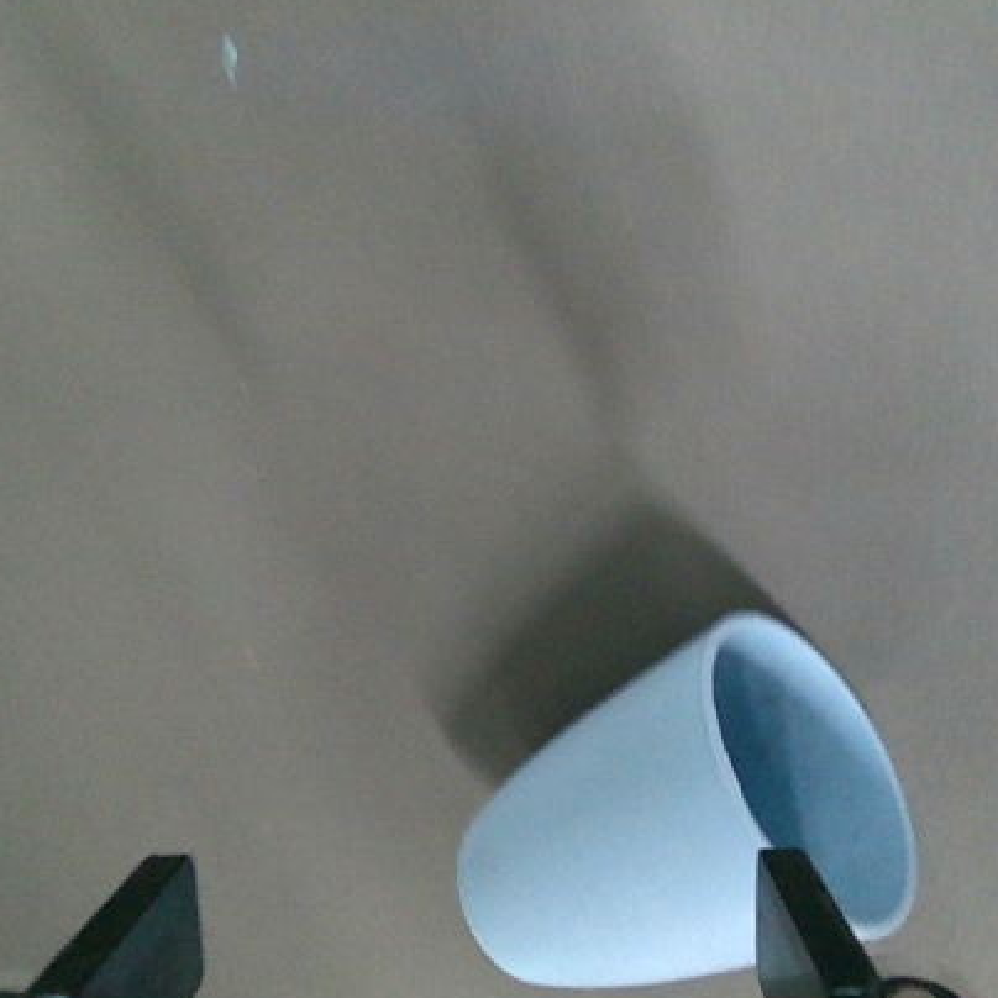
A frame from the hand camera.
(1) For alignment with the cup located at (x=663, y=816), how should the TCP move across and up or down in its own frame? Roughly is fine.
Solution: 4 centimeters to the right / 0 centimeters up
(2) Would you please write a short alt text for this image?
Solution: A light blue cup on its side near the open fingers of a gripper.
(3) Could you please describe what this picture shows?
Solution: A plain light blue cup lies on its side on a grey-brown surface, casting a shadow, with two dark gripper fingers visible at the bottom edge.
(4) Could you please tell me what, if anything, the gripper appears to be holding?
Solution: Nothing appears to be held.
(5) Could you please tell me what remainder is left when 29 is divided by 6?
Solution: The remainder is 5, because 6 times 4 is 24.
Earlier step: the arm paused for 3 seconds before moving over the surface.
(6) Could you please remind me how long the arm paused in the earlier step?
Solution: 3 seconds.
